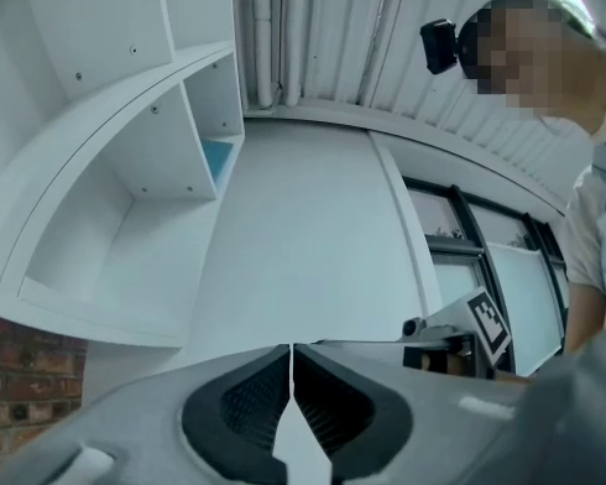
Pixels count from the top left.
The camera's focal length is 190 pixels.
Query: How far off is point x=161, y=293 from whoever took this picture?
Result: 28.9 centimetres
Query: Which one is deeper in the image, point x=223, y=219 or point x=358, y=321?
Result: point x=223, y=219
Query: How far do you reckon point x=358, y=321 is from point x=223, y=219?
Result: 69.7 centimetres
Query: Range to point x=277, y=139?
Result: 117.0 centimetres
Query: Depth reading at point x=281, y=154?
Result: 108.2 centimetres
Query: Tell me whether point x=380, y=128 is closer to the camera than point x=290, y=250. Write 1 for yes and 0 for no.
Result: 0
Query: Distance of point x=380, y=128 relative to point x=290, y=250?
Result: 128.8 centimetres
